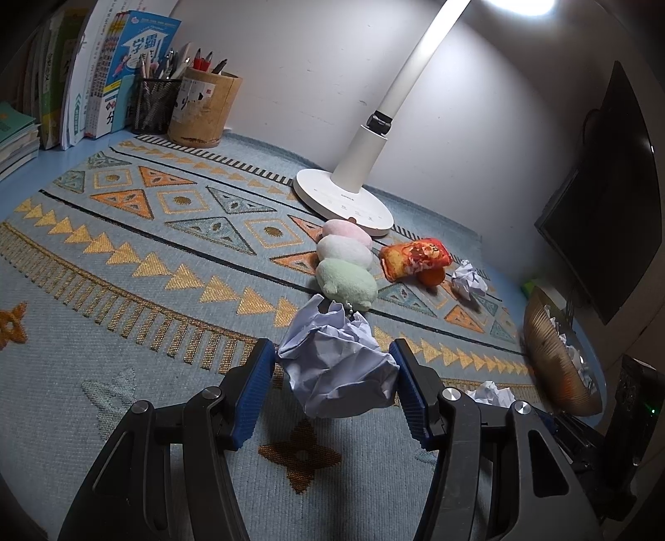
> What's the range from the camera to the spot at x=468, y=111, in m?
0.341 meters
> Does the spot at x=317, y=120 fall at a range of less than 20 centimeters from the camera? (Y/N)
N
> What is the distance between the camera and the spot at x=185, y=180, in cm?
24.0 centimeters
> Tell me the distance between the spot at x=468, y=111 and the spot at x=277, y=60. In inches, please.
13.6 inches
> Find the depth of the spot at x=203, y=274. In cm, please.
16.8 centimeters
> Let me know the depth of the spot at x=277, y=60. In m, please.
0.297 meters
